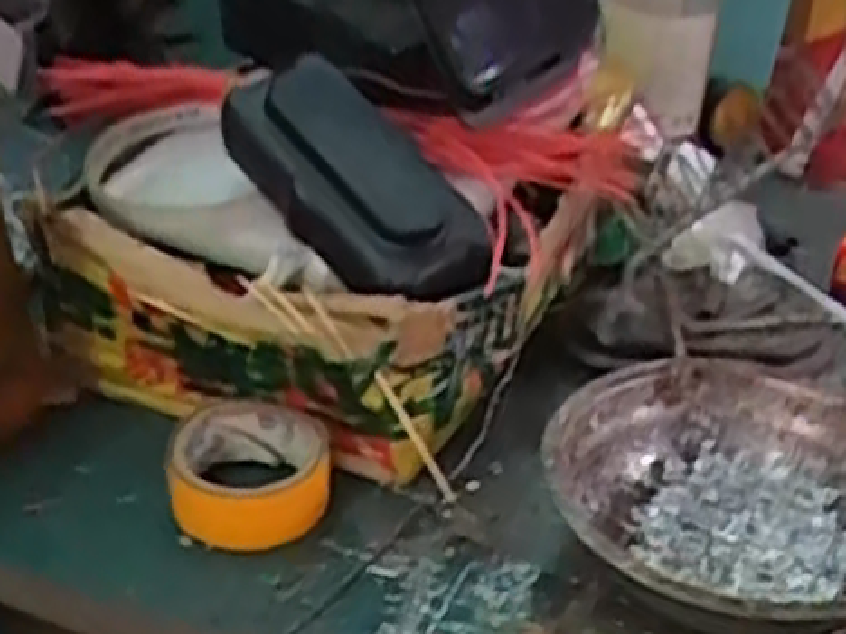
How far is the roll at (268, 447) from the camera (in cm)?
43.8
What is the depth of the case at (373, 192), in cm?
44.5
